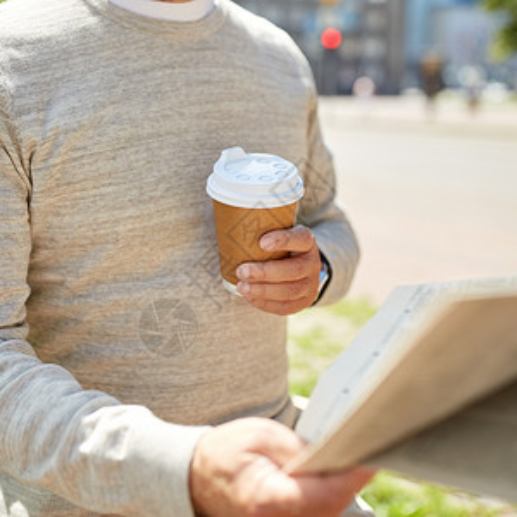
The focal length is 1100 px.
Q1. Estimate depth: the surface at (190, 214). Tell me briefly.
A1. Its depth is about 108.9 cm.

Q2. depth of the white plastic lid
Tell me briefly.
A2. It's 101.5 cm away.

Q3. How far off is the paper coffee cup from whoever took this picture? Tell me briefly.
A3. The paper coffee cup sits about 100.7 cm away.

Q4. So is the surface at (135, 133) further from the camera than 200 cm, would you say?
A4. no

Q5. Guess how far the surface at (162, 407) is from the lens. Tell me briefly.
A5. 108.0 cm.

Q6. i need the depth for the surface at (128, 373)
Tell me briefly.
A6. I'd say 107.2 cm.

